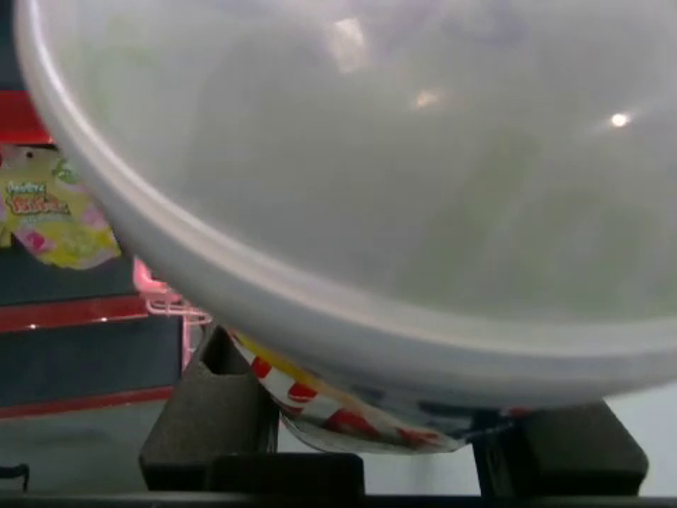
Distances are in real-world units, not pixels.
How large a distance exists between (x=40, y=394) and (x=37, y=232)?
0.521 metres

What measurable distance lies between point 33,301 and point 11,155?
0.225 meters

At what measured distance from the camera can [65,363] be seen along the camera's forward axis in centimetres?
100.8

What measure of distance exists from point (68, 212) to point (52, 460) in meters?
0.709

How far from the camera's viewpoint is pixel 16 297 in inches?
26.47

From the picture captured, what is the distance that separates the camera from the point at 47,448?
101.8 cm

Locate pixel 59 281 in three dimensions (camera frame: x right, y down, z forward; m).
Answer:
(-0.420, 0.042, 0.694)

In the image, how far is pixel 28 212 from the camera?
23.96 inches

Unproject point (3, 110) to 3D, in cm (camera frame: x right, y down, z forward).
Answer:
(-24.5, -10.5, 33.6)

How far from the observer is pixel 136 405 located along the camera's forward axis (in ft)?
3.534

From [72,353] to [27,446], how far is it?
225 mm

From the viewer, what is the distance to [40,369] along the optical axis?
3.264ft

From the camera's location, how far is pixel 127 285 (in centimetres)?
70.7

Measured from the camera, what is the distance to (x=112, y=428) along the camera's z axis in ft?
3.459

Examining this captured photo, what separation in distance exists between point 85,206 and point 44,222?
0.073 metres

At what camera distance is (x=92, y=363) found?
101.8 cm

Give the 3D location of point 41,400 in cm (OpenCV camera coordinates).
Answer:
(-62.8, 30.9, 97.3)

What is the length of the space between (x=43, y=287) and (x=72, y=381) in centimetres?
40.9
